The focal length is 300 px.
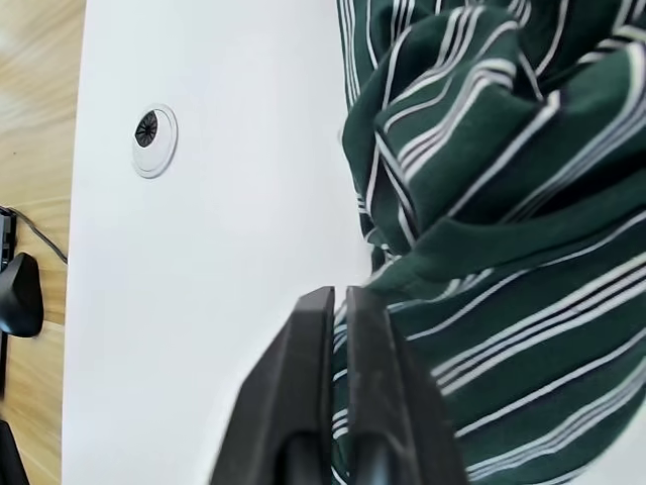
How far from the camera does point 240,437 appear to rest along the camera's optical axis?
53 mm

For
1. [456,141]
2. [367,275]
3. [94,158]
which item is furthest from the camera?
[94,158]

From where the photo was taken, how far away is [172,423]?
9.26 inches

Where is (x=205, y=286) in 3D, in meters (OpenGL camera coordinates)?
(-0.090, -0.017, -0.221)

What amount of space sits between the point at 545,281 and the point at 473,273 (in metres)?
0.023

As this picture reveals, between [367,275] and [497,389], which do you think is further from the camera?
[367,275]

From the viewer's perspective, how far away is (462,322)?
0.363 feet

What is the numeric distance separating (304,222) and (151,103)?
0.182 meters

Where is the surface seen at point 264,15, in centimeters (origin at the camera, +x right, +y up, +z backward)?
(-4.2, 16.2, -20.0)

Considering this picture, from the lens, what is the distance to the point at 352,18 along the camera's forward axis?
16.5 centimetres

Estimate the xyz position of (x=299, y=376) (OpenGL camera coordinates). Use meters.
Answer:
(-0.006, -0.023, -0.061)

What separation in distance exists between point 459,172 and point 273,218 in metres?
0.129

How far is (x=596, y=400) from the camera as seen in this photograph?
0.105m

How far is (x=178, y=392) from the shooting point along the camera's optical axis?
23.3 centimetres

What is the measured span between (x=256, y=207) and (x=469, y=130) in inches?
5.70

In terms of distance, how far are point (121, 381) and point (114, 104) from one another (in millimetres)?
246

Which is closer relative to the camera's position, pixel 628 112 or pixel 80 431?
pixel 628 112

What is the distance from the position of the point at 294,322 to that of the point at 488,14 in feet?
0.360

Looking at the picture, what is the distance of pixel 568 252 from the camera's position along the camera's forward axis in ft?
0.326

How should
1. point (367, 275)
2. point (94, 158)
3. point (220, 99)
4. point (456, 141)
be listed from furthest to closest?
point (94, 158), point (220, 99), point (367, 275), point (456, 141)

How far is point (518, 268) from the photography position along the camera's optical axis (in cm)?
10.1

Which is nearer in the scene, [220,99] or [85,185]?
[220,99]

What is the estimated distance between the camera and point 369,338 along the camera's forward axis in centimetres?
6.9
